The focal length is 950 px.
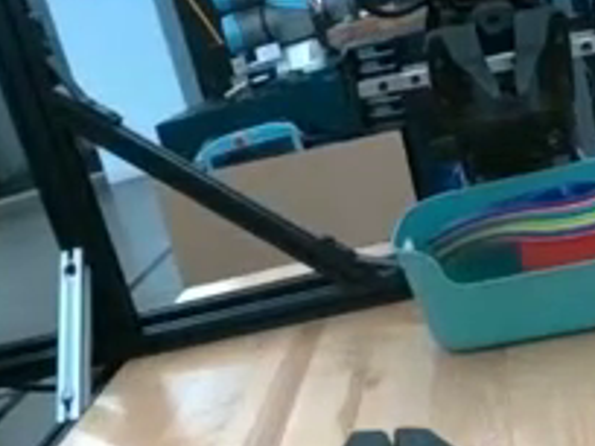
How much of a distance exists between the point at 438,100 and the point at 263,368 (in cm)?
24.3

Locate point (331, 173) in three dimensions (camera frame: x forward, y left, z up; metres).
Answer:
(2.258, -0.079, 0.113)

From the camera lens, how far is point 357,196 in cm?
223.2

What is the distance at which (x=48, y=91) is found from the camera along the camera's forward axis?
745 millimetres

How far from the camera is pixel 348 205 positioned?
7.385ft

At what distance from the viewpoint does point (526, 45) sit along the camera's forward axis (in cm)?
54.4

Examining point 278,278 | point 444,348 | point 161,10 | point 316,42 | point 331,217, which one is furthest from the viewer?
point 161,10

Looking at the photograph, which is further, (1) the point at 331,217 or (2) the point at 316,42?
(2) the point at 316,42

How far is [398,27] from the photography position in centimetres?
57.1

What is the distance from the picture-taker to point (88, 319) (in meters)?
0.748

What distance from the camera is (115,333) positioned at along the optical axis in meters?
0.781

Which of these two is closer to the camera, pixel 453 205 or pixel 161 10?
pixel 453 205

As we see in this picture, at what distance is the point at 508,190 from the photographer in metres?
0.649

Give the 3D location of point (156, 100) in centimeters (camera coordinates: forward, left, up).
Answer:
(453.6, 67.0, 56.9)

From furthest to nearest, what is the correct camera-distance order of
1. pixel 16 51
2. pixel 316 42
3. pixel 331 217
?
pixel 316 42, pixel 331 217, pixel 16 51

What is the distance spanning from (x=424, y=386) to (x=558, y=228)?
132 mm

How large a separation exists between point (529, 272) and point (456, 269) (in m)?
0.078

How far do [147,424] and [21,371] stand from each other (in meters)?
0.216

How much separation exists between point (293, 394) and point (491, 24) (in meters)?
0.262

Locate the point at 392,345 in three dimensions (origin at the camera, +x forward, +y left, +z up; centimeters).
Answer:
(65.5, -6.6, -8.6)

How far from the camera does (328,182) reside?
2268mm

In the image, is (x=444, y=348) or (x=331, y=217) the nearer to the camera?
(x=444, y=348)

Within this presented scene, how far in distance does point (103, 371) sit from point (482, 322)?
33.9 centimetres
